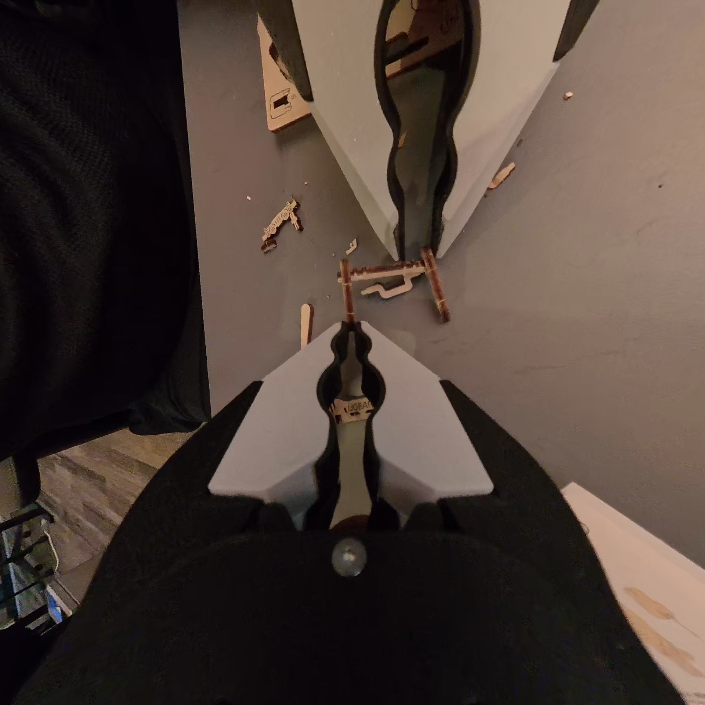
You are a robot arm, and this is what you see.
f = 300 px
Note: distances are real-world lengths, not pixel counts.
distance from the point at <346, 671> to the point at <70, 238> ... 261 mm
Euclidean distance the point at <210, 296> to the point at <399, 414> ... 195 mm
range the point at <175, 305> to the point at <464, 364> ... 256 mm
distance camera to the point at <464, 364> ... 140 mm
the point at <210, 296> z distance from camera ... 223 mm
